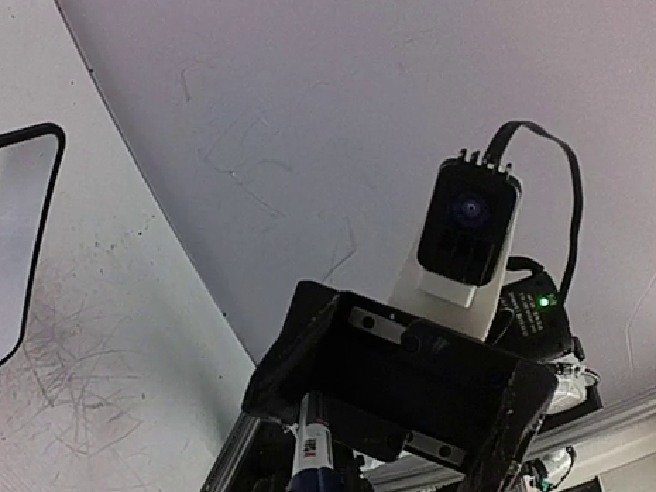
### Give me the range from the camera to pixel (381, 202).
63.9 cm

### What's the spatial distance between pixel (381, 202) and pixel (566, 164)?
25.4 cm

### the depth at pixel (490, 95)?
56.3 cm

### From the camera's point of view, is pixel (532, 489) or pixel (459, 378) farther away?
Pixel (532, 489)

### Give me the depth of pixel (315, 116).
61.6 cm

